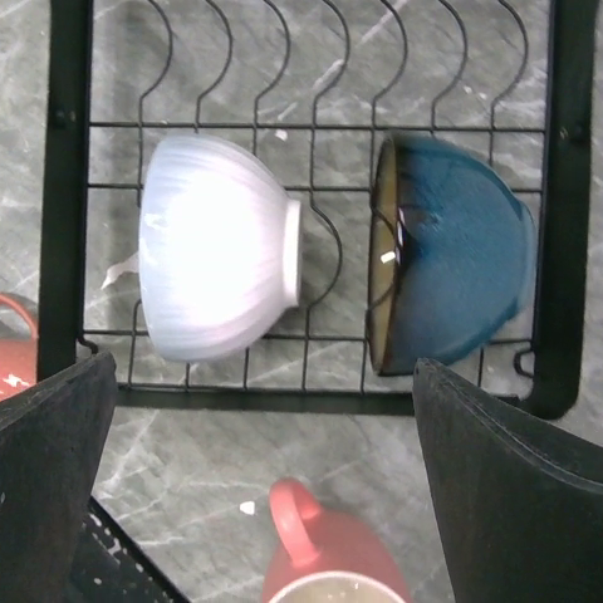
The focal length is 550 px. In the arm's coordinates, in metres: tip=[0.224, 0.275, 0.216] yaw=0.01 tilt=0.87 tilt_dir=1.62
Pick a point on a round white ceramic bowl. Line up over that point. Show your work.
Round white ceramic bowl: at (219, 212)
Going straight down, the gripper lands at: (293, 327)
Error right in the image ≈ -0.026 m
Error up in the image ≈ 0.056 m
Image right, in the arm's axes = (cos(yaw), sin(yaw)) = (cos(0.01), sin(0.01)) = (1.000, 0.010)
Image up, in the arm's axes = (-sin(yaw), cos(yaw)) = (-0.010, 1.000)
Move = error right × image right + error up × image up = -0.026 × (1.000, 0.010) + 0.056 × (-0.010, 1.000) = (-0.027, 0.056) m
Target = tip + move = (0.224, 0.275) + (-0.027, 0.056) = (0.197, 0.331) m
Distance to move = √((-0.027)² + 0.056²) = 0.062 m
Lined up before the move (within 0.02 m)? 0.062 ≥ 0.02, so no
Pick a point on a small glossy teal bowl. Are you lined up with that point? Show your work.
Small glossy teal bowl: at (451, 233)
Going straight down, the gripper lands at: (293, 327)
Error right in the image ≈ 0.070 m
Error up in the image ≈ 0.045 m
Image right, in the arm's axes = (cos(yaw), sin(yaw)) = (cos(0.01), sin(0.01)) = (1.000, 0.010)
Image up, in the arm's axes = (-sin(yaw), cos(yaw)) = (-0.010, 1.000)
Move = error right × image right + error up × image up = 0.070 × (1.000, 0.010) + 0.045 × (-0.010, 1.000) = (0.070, 0.046) m
Target = tip + move = (0.224, 0.275) + (0.070, 0.046) = (0.294, 0.321) m
Distance to move = √(0.070² + 0.046²) = 0.084 m
Lined up (within 0.02 m)? 0.084 ≥ 0.02, so no
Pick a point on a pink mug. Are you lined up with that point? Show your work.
Pink mug: at (333, 564)
Going straight down, the gripper lands at: (293, 327)
Error right in the image ≈ 0.023 m
Error up in the image ≈ -0.109 m
Image right, in the arm's axes = (cos(yaw), sin(yaw)) = (cos(0.01), sin(0.01)) = (1.000, 0.010)
Image up, in the arm's axes = (-sin(yaw), cos(yaw)) = (-0.010, 1.000)
Move = error right × image right + error up × image up = 0.023 × (1.000, 0.010) + (-0.109) × (-0.010, 1.000) = (0.024, -0.109) m
Target = tip + move = (0.224, 0.275) + (0.024, -0.109) = (0.248, 0.166) m
Distance to move = √(0.024² + (-0.109)²) = 0.112 m
Lined up (within 0.02 m)? 0.112 ≥ 0.02, so no
